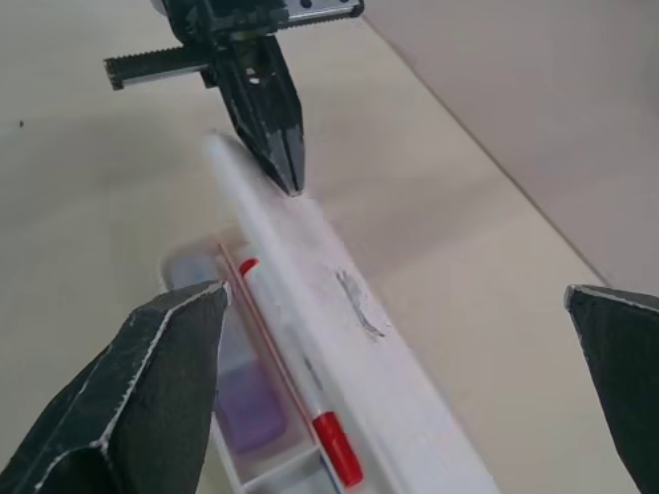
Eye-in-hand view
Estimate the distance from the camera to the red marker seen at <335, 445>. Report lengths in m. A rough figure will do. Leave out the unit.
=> 0.23
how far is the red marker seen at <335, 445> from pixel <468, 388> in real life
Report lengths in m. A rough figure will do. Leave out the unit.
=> 0.07
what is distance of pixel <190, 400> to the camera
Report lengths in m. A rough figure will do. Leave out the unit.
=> 0.08
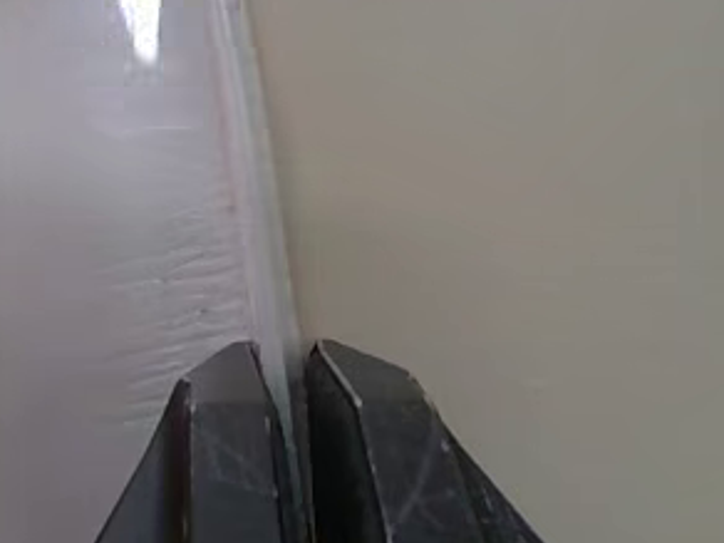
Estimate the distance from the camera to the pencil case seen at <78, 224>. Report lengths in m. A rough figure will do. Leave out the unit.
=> 0.12
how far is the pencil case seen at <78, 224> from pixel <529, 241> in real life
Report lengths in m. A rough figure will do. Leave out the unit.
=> 0.05
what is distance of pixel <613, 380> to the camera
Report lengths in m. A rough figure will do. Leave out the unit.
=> 0.10
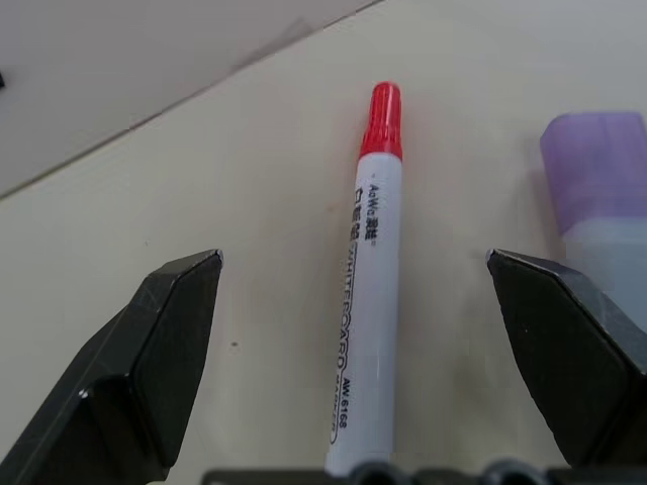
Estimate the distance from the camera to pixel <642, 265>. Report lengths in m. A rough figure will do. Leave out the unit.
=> 0.09
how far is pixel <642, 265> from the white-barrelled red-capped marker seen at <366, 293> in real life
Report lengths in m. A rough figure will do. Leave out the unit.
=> 0.07
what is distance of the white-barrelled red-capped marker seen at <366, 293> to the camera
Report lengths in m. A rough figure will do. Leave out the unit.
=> 0.10
